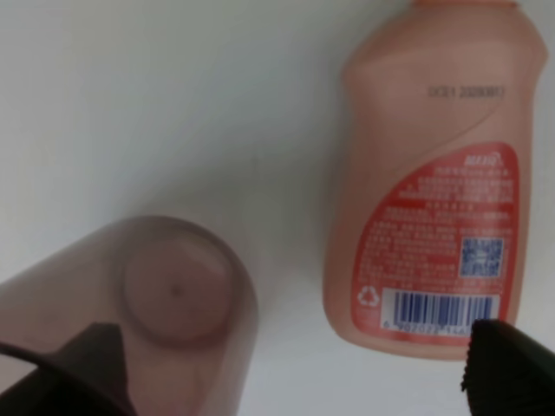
Q: I need the approach-axis distance from the fingertips to the cup at pixel <164, 294>. In inches, please.
A: About 2.2 inches
Q: In this picture, the cup at pixel <164, 294> is left of the gripper or right?
A: Left
